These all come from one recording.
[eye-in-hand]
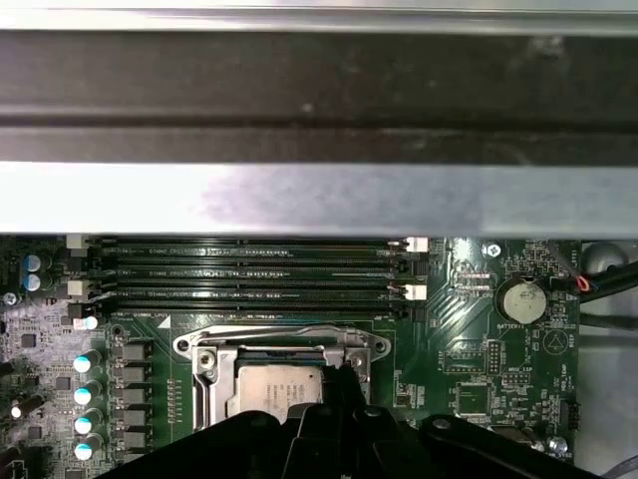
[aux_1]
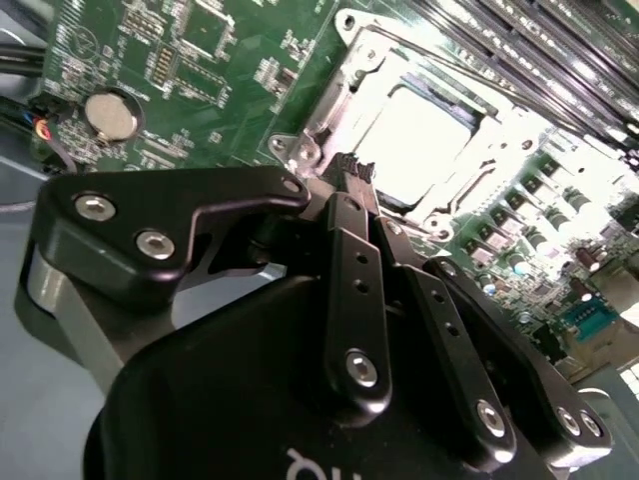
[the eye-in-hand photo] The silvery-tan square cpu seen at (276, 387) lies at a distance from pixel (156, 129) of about 16.3 cm.
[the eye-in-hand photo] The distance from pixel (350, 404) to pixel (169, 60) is 11.4 cm.
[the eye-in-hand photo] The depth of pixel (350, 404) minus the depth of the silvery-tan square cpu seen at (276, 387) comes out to -5.6 cm.
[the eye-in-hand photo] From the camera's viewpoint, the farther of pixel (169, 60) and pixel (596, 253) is pixel (596, 253).
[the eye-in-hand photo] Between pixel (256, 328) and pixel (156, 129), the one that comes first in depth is pixel (156, 129).
